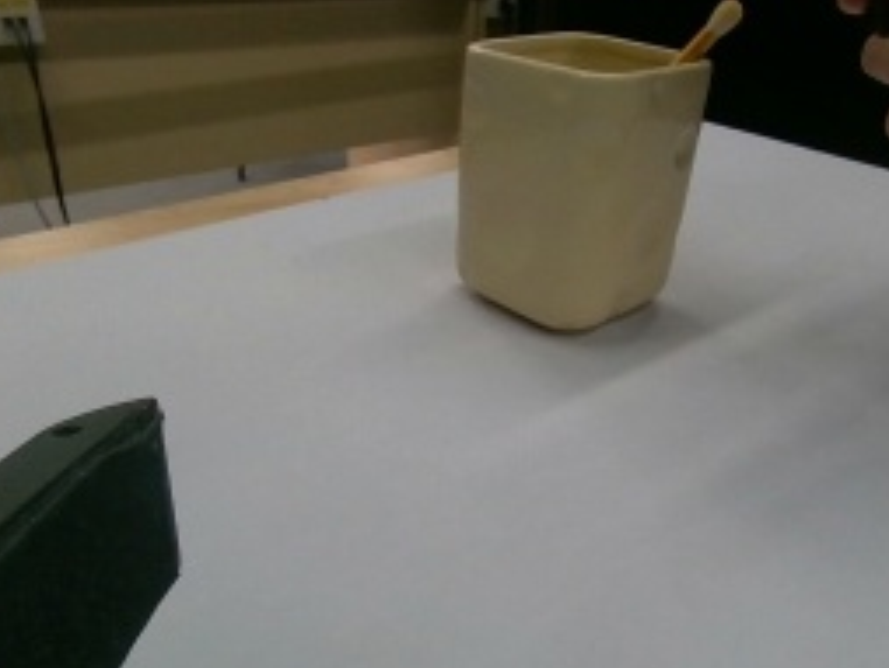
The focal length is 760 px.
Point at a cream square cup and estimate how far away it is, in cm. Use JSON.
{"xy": [579, 127], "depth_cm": 28.8}
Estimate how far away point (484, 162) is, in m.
0.325
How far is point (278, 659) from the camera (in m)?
0.197
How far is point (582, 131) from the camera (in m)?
0.288
